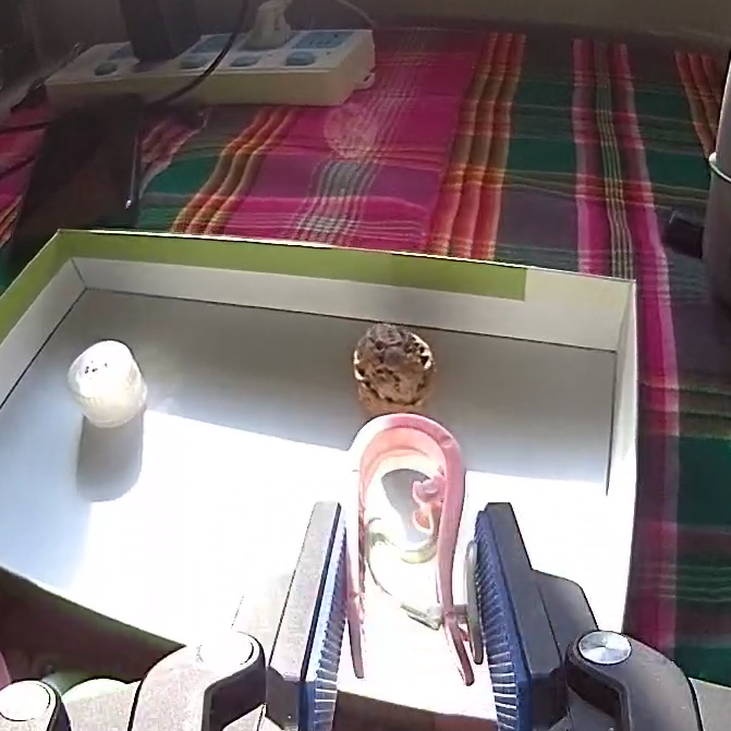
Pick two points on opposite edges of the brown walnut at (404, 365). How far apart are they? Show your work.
True span ~ 2.6 cm
Edges: (353, 374), (434, 361)
Span in the image = sqrt((434 - 353)**2 + (374 - 361)**2) = 82 px
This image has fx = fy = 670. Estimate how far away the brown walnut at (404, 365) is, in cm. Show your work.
Distance = focal length * true span / span in the image = 670 * 2.6 / 82 = 21.2 cm
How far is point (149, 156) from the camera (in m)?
0.373
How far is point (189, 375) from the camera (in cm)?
24.7
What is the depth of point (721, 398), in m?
0.223
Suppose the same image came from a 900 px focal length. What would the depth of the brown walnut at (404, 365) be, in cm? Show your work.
Distance = focal length * true span / span in the image = 900 * 2.6 / 82 = 28.5 cm
